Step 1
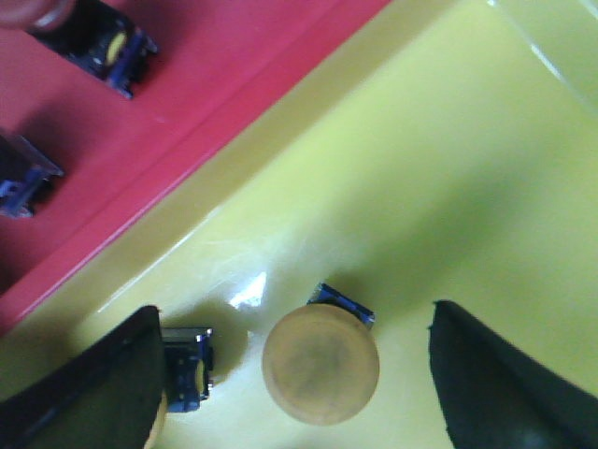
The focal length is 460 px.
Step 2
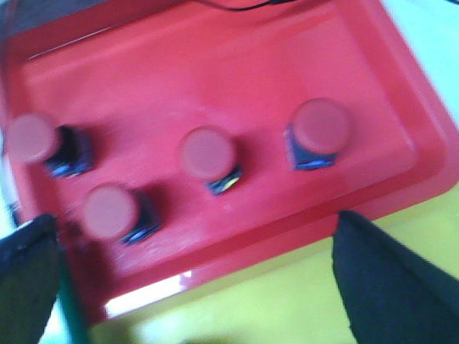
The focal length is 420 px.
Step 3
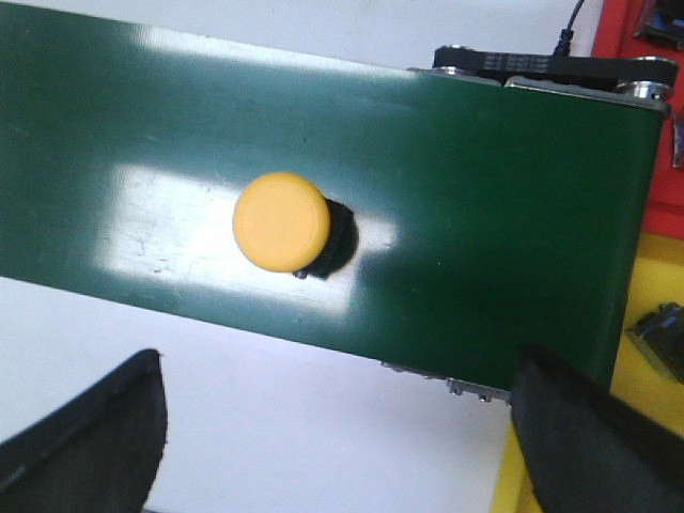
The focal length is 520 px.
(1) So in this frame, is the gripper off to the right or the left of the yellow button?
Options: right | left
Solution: right
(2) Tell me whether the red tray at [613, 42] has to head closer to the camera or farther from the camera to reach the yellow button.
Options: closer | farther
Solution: closer
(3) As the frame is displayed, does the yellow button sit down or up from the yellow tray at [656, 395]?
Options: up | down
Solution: up
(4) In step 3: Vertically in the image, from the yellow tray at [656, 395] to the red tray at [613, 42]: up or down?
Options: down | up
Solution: up
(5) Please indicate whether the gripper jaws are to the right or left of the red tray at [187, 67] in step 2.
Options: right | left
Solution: right
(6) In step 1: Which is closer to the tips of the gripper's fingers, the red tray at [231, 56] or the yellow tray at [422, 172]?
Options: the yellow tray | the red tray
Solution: the yellow tray
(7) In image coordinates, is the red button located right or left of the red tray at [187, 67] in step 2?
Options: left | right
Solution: right
